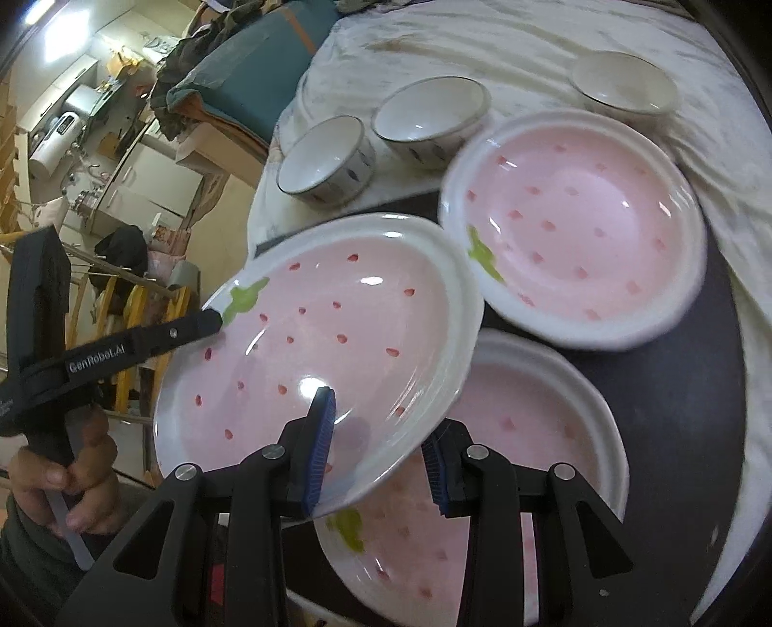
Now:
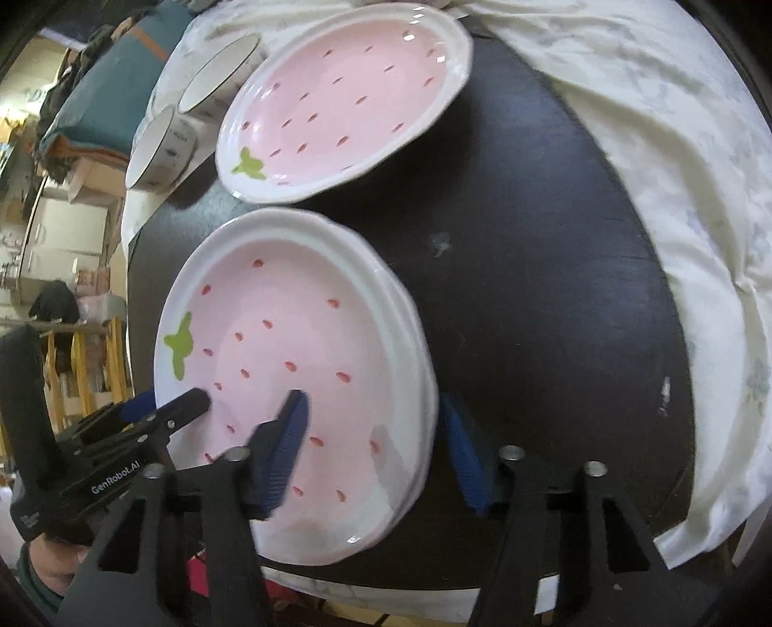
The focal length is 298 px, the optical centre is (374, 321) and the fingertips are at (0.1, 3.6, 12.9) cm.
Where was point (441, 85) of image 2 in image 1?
[676, 267]
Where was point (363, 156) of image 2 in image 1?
[601, 306]
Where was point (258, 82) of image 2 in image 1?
[485, 147]
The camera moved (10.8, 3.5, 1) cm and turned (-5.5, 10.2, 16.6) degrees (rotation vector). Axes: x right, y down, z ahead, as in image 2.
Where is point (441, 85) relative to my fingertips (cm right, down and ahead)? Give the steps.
Match in image 1: (676, 267)
Lens distortion: too large to triangulate
Depth ≈ 12.7 cm
Right of the camera ≈ 3.9 cm
Down from the camera ≈ -13.4 cm
Offset = (right, down, depth) - fingertips = (3.9, -13.4, 12.7) - (0.1, 3.6, 12.9) = (3.8, -17.0, -0.2) cm
Between the fingers? no
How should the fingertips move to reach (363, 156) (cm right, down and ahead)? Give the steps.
Match in image 1: (601, 306)
Lens distortion: too large to triangulate
Depth ≈ 15.2 cm
Right of the camera ≈ -0.6 cm
Down from the camera ≈ -9.5 cm
Offset = (right, down, depth) - fingertips = (-0.6, -9.5, 15.2) - (0.1, 3.6, 12.9) = (-0.7, -13.1, 2.3) cm
Between the fingers? no
